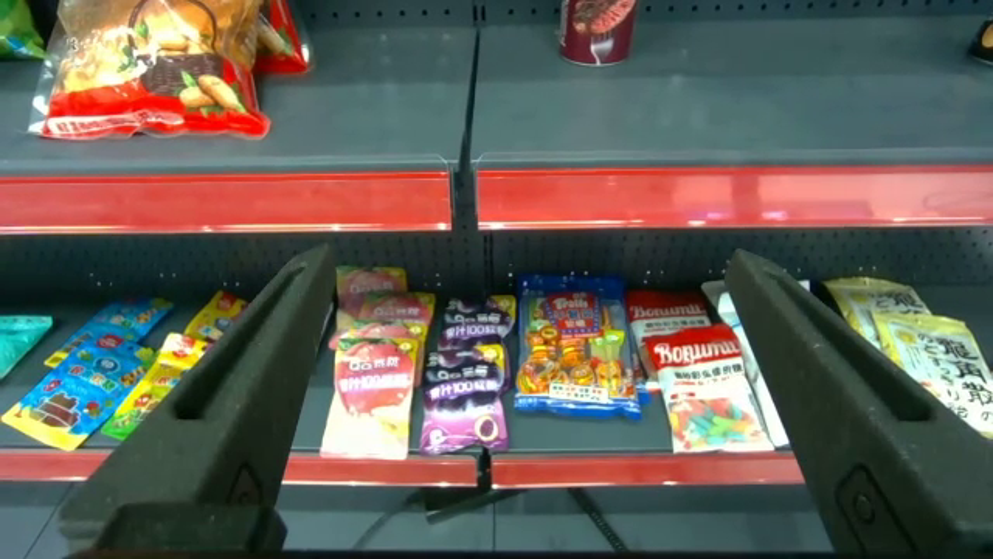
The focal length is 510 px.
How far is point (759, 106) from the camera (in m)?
0.40
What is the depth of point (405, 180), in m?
0.34
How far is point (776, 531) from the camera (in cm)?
92.7
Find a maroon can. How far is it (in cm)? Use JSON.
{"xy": [612, 30], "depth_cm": 44.4}
